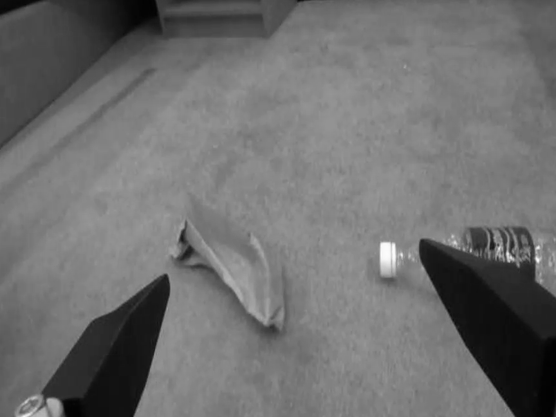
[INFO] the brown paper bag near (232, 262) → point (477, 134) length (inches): 17.6
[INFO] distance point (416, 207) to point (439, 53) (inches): 17.8
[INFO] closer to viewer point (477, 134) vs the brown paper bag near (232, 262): brown paper bag near (232, 262)
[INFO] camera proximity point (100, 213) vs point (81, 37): point (100, 213)
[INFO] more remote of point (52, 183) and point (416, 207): point (52, 183)
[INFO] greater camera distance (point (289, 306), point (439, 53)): point (439, 53)
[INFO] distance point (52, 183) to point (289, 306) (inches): 19.9
